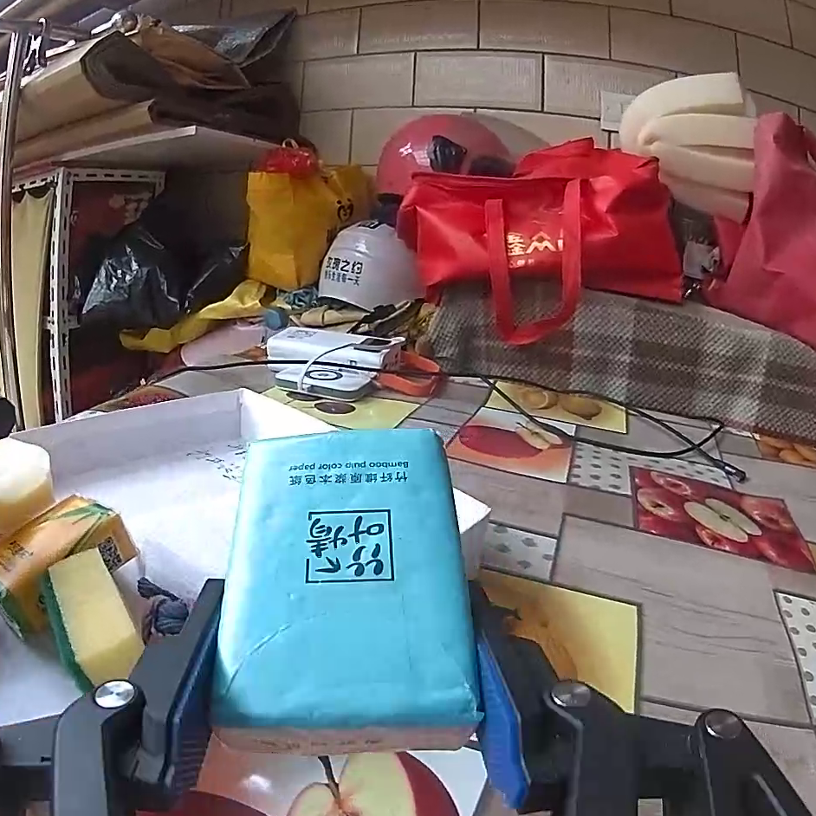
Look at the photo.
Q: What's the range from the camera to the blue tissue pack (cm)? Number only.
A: 9.5
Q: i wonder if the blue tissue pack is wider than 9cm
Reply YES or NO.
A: NO
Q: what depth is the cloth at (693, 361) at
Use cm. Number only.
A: 59.8
